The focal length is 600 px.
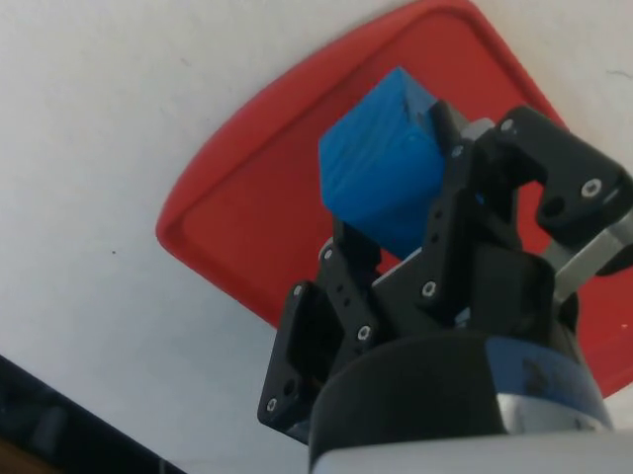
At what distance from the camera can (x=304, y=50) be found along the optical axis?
1.128 feet

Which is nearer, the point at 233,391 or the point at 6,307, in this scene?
the point at 6,307

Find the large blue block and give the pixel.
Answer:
(381, 163)

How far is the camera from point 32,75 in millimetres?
358

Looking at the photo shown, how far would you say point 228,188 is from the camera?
1.320 ft

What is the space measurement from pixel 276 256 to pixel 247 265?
0.079 ft

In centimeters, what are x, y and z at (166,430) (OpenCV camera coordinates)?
(-15.3, 18.4, 60.9)

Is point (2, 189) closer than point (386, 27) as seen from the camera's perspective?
No

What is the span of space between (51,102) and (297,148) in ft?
0.496

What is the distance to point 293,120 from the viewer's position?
365mm

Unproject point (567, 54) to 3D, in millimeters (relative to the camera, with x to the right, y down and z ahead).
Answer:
(141, -109, 343)

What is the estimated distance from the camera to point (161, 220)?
0.400m

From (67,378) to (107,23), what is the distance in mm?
345

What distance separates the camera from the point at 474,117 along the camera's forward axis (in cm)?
36.7

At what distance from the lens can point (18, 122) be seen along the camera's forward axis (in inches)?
14.91

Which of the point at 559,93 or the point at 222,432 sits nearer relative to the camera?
the point at 559,93

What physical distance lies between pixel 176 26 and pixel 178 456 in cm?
46.7

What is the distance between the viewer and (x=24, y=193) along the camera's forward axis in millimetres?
415
